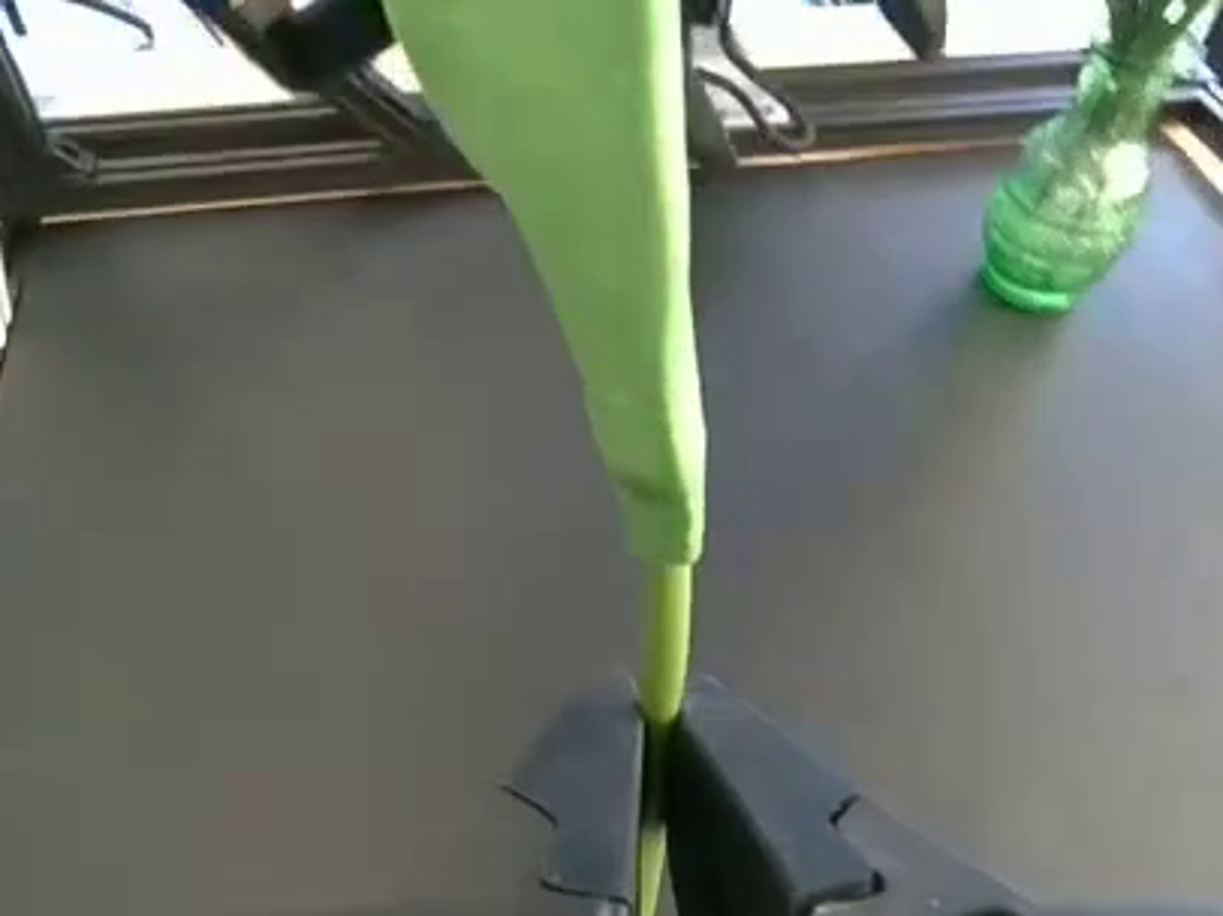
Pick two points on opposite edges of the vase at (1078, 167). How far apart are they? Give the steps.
True span ≈ 6.7 cm
Opposite edges: (1032, 135), (1143, 212)
Span in pixels = √((1143 − 1032)² + (212 − 135)²) = 135 px
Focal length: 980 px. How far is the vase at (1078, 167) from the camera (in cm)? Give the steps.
Depth = focal length × true span / span in pixels = 980 × 6.7 / 135 = 48.6 cm
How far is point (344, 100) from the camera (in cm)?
54.8
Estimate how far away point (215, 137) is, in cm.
59.3
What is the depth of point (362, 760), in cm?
36.7
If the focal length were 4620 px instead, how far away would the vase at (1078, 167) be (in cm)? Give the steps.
Depth = focal length × true span / span in pixels = 4620 × 6.7 / 135 = 229.3 cm
